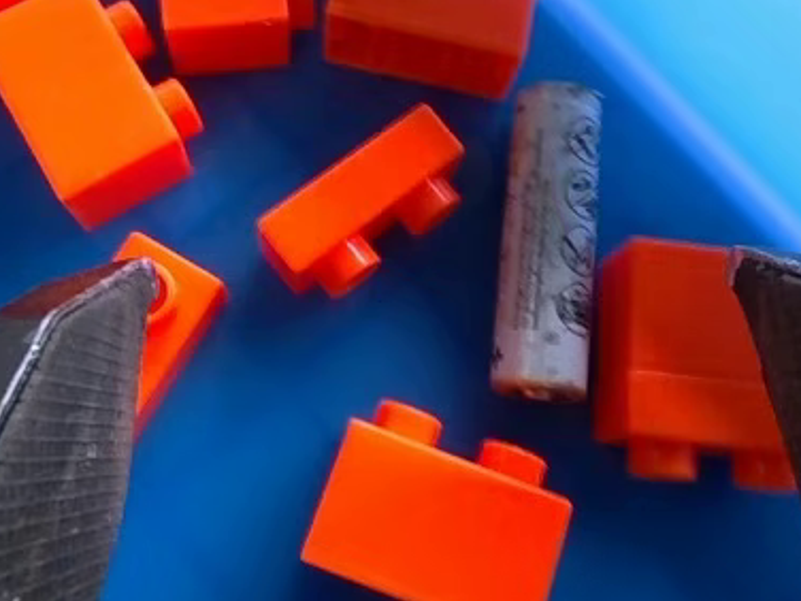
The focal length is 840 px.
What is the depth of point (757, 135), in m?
0.143
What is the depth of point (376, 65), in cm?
14.1
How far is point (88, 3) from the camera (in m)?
0.127
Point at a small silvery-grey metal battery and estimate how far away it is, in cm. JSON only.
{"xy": [540, 361], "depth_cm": 11.6}
